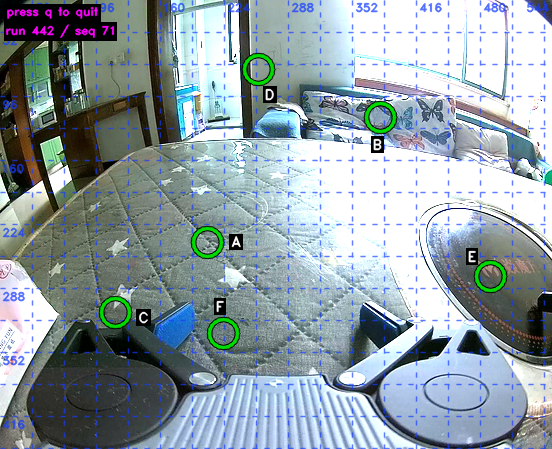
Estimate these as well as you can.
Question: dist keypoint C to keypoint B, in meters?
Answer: 1.78 meters

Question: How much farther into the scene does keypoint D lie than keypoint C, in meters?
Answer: 1.42 meters

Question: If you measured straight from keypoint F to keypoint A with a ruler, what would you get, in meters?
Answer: 0.09 meters

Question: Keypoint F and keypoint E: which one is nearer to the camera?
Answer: Keypoint F

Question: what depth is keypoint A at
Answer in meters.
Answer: 0.21 meters

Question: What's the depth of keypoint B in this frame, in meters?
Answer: 1.45 meters

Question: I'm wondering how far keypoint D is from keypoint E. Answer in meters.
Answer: 1.96 meters

